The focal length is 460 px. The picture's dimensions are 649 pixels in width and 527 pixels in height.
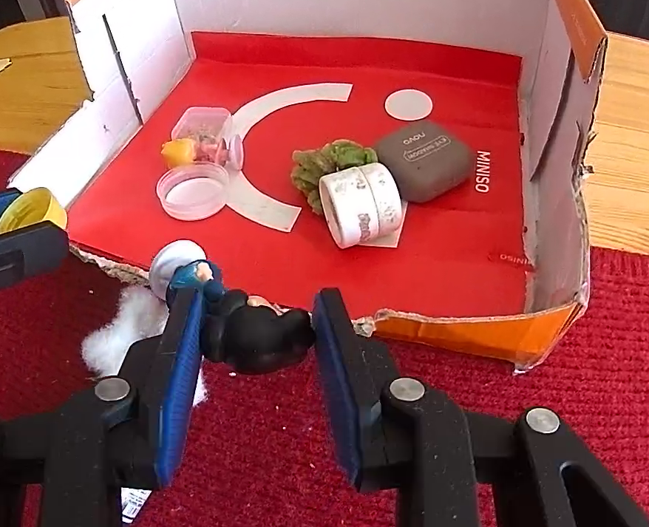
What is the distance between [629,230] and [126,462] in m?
0.27

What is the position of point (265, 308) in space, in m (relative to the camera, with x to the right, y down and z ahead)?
(-0.015, 0.012, 0.118)

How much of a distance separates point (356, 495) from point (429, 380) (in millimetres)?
58

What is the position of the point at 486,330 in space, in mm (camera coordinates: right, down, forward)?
(56, 24, 150)

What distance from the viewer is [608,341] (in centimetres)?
19.0

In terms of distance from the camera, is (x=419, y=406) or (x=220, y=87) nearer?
(x=419, y=406)

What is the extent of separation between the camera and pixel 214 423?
0.606ft

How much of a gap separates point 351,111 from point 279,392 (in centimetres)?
19.1

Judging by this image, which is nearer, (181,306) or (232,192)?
(181,306)

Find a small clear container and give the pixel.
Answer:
[205,128]

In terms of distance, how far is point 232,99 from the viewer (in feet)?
1.01

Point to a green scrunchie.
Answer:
[322, 162]

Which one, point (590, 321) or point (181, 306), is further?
point (590, 321)

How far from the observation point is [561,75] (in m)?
0.20

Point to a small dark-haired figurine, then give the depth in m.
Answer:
(259, 335), 0.112 m

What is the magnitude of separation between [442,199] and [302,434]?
0.461 ft

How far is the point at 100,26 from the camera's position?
234 mm

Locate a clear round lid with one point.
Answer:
(194, 191)

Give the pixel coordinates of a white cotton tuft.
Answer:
[119,339]

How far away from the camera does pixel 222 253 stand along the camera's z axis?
0.23 metres

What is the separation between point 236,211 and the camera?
0.803 feet

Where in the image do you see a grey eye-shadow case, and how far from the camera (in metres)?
[422, 158], 0.235 metres

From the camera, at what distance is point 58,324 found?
0.21m
